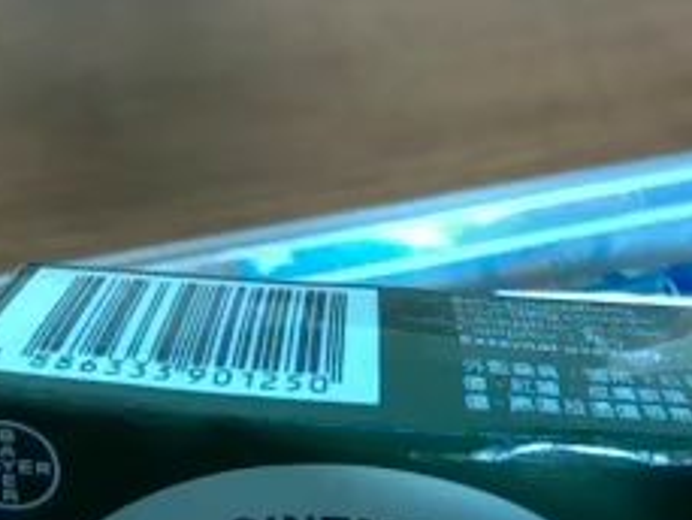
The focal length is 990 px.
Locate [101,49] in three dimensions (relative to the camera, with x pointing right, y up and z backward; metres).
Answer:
(-0.085, 0.073, -0.336)

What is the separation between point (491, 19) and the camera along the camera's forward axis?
1.221 feet

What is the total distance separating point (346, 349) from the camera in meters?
0.08

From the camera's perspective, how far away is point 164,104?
0.34 meters

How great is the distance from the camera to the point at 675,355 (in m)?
0.08

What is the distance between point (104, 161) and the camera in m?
0.33

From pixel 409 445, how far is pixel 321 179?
0.27 metres

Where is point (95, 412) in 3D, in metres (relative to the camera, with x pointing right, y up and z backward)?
(-0.017, -0.011, -0.068)

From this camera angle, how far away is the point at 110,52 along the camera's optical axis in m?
0.34

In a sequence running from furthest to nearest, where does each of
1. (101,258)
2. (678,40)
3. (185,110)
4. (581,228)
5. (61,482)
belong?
1. (678,40)
2. (185,110)
3. (101,258)
4. (581,228)
5. (61,482)

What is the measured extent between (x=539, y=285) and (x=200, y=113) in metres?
0.13

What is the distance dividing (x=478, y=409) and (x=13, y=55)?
11.68 inches

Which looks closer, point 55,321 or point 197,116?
point 55,321

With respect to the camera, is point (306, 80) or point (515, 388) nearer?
point (515, 388)

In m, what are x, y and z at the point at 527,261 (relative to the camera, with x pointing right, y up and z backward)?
(0.054, 0.000, -0.298)

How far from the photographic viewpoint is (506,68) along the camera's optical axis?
36.7 centimetres

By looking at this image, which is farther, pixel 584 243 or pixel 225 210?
pixel 225 210

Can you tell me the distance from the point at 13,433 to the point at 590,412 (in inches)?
1.61

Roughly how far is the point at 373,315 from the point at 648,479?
0.03m

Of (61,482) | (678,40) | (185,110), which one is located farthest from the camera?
(678,40)

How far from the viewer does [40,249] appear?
1.025 ft

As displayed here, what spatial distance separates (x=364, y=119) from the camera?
34.9 centimetres

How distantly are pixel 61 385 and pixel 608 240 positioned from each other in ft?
0.82
